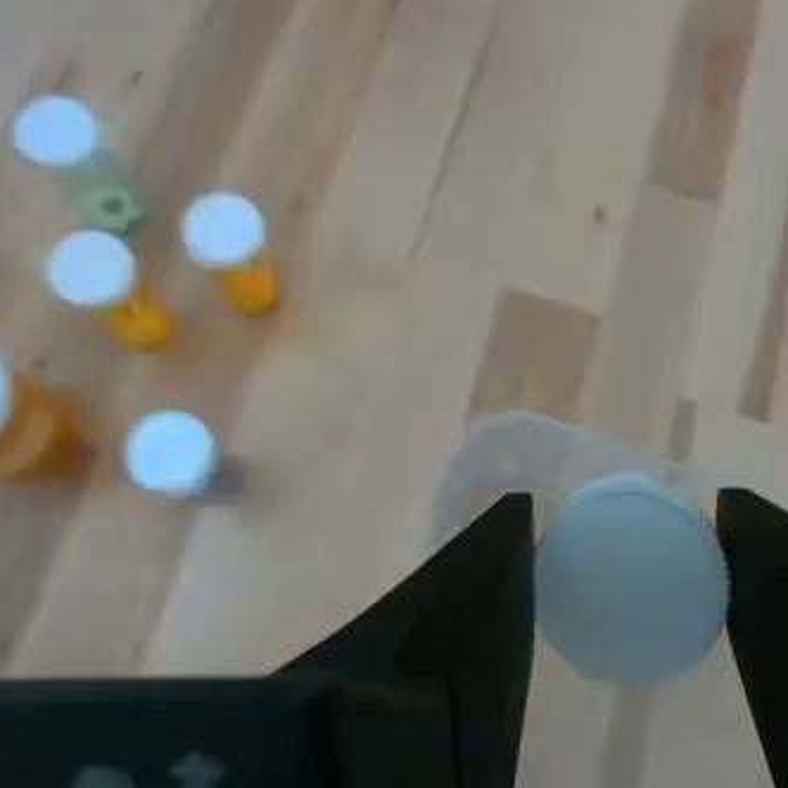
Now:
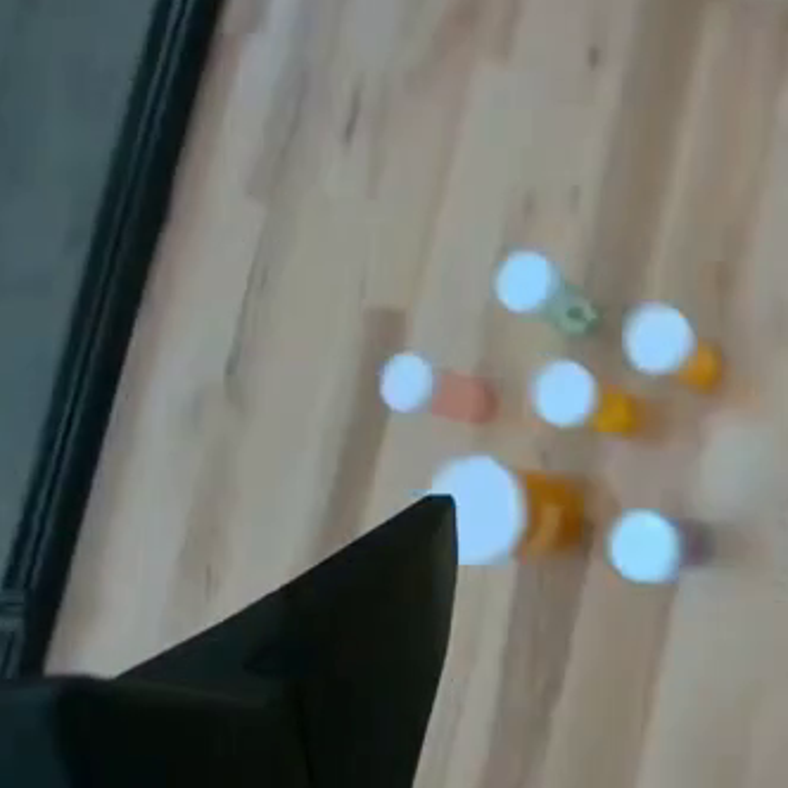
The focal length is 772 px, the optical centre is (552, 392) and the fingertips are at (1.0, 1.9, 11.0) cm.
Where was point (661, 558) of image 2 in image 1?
[192, 467]
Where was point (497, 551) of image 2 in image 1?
out of view
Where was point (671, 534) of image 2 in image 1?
[208, 444]
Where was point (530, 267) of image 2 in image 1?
[69, 115]
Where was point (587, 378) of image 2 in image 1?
[126, 254]
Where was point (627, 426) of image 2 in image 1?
[159, 339]
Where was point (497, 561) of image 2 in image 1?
out of view
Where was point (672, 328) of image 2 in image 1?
[245, 220]
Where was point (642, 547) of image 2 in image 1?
[169, 451]
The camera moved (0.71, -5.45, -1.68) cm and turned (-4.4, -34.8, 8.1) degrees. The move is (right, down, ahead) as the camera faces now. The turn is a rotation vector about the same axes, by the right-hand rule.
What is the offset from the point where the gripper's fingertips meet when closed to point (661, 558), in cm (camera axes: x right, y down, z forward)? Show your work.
Match in image 1: (192, 467)
Lens distortion: small
Without the rotation = (192, 467) rotated by (4.4, 34.8, -8.1) degrees = (693, 416)
Disparity in y = 416 - 558 = -142 px
Pixels from centre = 416 - 392 = 24 px
Depth = (focal length * move down - pixels from centre * move ahead) / disparity = (772 * (-5.45) - 24 * (-1.68)) / (-142) = (-4207.4 - (-40.32)) / (-142) = -4167.08 / (-142) = 29.3 cm
Right of the camera = (x - centre x) * depth / focal length = (661 - 552) * 29.3 / 772 = 4.1 cm
Down from the camera = (y - centre y) * depth / focal length = (558 - 392) * 29.3 / 772 = 6.3 cm
Offset = (right, down, depth) - fingertips = (4.1, 6.3, 29.3) - (1.0, 1.9, 11.0) = (3.1, 4.4, 18.3) cm
Would closing now pinch that exact spot? no
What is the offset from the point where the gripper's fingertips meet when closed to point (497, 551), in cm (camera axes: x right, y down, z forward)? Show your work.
Match in image 1: out of view, so can't triangulate
Depth by eye: about 30.9 cm
Right of the camera = (x - centre x) * depth / focal length = (497 - 552) * 30.9 / 772 = -2.2 cm
Down from the camera = (y - centre y) * depth / focal length = (551 - 392) * 30.9 / 772 = 6.4 cm
Offset = (right, down, depth) - fingertips = (-2.2, 6.4, 30.9) - (1.0, 1.9, 11.0) = (-3.2, 4.5, 19.9) cm
Would closing now pinch that exact spot? no
